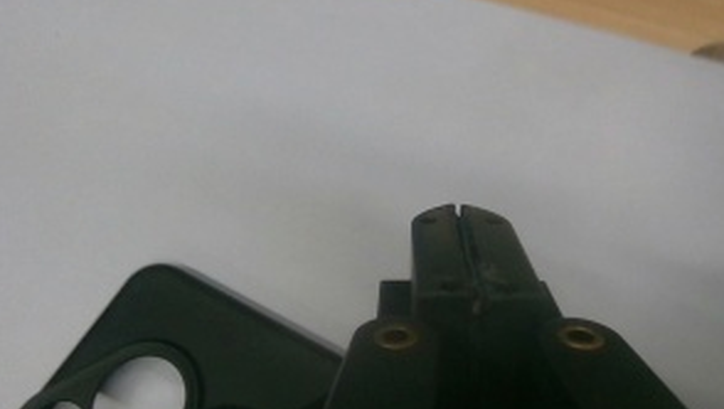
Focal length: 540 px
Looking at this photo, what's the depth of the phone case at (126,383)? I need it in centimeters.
17.4 cm
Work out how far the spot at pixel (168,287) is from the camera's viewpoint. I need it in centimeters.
18.5 cm
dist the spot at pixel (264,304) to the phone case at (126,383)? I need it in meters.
0.049 m
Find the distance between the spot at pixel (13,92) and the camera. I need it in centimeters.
24.9 cm
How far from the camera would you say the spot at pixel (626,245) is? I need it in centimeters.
18.5 cm
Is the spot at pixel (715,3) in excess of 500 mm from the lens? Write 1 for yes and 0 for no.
0
